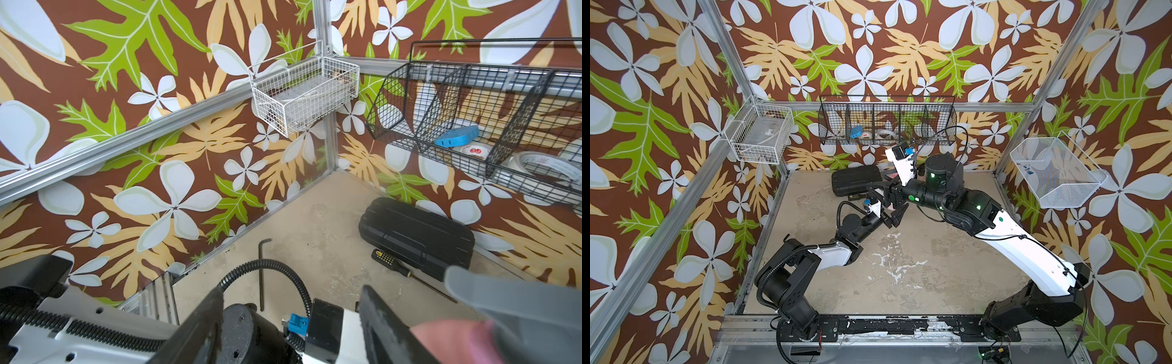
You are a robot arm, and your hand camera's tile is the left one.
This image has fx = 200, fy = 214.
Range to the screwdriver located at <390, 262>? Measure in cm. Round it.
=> 52 cm
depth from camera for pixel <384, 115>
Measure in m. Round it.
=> 0.60 m
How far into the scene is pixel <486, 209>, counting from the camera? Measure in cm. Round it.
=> 50 cm
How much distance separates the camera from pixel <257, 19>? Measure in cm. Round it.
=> 52 cm
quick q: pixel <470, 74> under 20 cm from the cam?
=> no
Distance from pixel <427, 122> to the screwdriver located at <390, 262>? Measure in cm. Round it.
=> 34 cm
